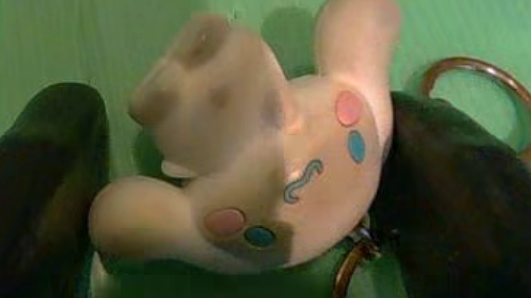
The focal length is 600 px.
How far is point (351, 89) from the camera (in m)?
0.090
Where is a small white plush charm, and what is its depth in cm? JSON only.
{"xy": [280, 159], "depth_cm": 8.1}
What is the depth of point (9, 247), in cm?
6.5
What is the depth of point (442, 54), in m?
0.116
